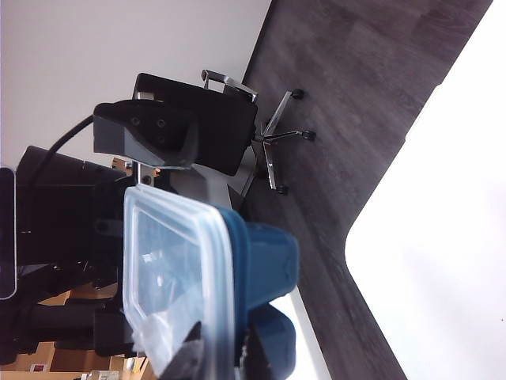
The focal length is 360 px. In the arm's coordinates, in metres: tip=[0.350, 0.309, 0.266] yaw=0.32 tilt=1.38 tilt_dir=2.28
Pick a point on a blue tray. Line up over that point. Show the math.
Blue tray: pixel (265, 265)
Going straight down, the gripper lands at: (228, 329)
Error right in the image ≈ -0.009 m (as if seen from straight overhead; perspective puts the point's pixel right of the landing spot)
Error up in the image ≈ 0.024 m
Image right, in the arm's axes = (cos(yaw), sin(yaw)) = (cos(0.32), sin(0.32)) = (0.949, 0.315)
Image up, in the arm's axes = (-sin(yaw), cos(yaw)) = (-0.315, 0.949)
Move = error right × image right + error up × image up = -0.009 × (0.949, 0.315) + 0.024 × (-0.315, 0.949) = (-0.016, 0.020) m
New position = tip + move = (0.350, 0.309) + (-0.016, 0.020) = (0.334, 0.329) m
Distance to move = √((-0.016)² + 0.020²) = 0.026 m
Lined up before moving (within 0.02 m)? 0.026 ≥ 0.02, so no
